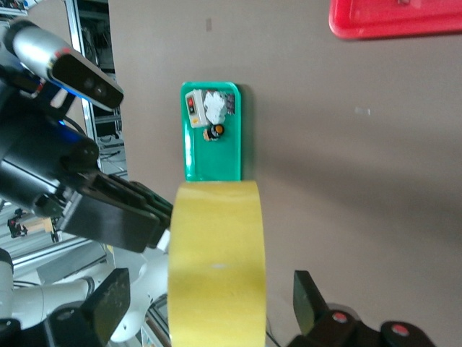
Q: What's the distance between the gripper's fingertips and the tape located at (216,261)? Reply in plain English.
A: The tape located at (216,261) sits 0.027m from the gripper's fingertips.
